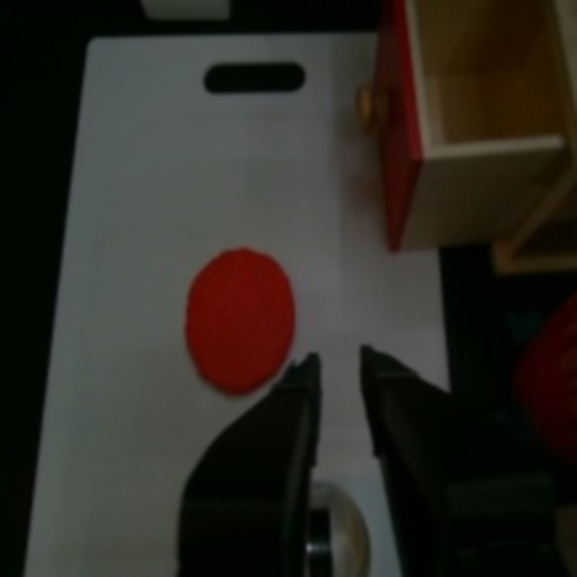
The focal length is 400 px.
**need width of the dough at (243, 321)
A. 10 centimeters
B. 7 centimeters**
B

